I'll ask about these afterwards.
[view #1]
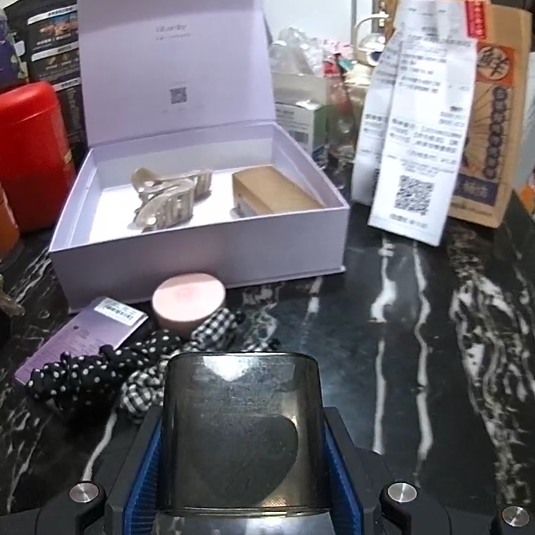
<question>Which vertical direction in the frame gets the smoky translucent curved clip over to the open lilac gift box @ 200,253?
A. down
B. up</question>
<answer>B.</answer>
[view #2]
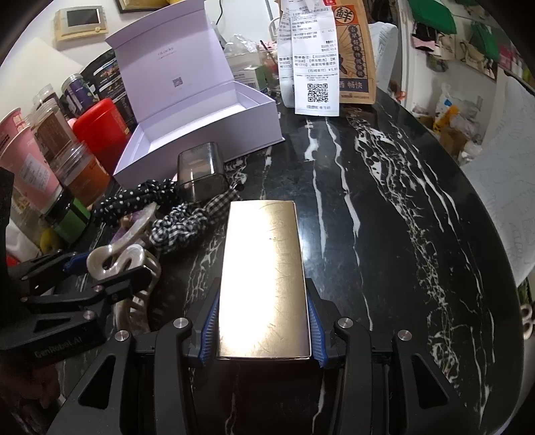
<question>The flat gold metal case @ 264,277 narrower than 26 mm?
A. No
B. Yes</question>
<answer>A.</answer>
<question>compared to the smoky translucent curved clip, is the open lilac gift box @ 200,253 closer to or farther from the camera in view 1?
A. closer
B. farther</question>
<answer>B.</answer>
